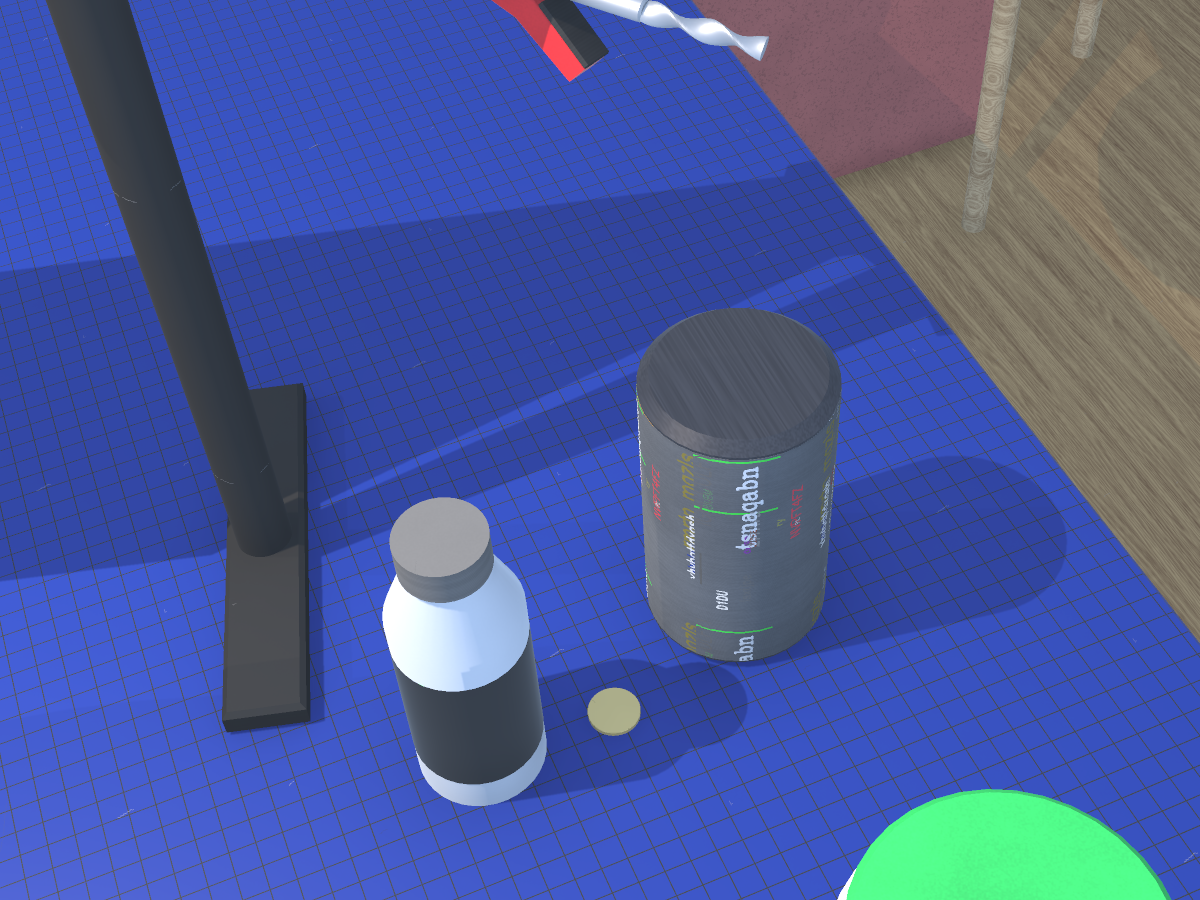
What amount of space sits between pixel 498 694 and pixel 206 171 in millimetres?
382

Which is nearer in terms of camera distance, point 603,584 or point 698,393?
point 698,393

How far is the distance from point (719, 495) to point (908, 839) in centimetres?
15.1

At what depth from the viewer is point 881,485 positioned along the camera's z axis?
0.663 meters

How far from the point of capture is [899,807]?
0.572 metres

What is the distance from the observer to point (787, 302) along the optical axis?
2.402ft

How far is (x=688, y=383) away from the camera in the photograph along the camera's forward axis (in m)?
0.538

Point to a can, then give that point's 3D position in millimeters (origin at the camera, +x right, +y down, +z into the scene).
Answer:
(737,480), at (43, 10, 530)

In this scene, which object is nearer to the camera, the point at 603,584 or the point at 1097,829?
the point at 1097,829

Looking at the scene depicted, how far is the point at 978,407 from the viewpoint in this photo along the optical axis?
27.05 inches

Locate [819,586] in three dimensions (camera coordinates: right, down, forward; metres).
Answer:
(0.078, 0.049, 0.602)

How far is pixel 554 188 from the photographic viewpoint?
789mm

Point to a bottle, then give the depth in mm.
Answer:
[463,655], 514 mm

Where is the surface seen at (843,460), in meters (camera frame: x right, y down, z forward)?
(0.097, 0.004, 0.672)

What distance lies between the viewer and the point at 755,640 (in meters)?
0.598

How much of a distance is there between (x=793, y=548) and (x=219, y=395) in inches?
7.91

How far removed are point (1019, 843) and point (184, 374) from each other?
1.021 ft

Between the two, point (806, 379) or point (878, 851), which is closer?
point (878, 851)

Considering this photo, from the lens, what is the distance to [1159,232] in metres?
2.000
